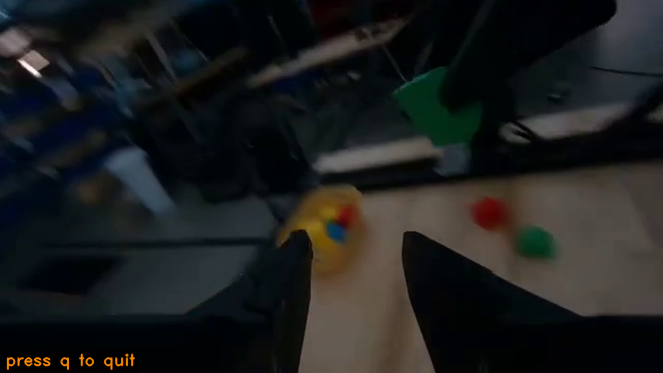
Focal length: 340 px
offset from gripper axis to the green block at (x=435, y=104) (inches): 1.6 right; 1.5 up
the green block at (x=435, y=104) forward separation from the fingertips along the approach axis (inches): 3.1
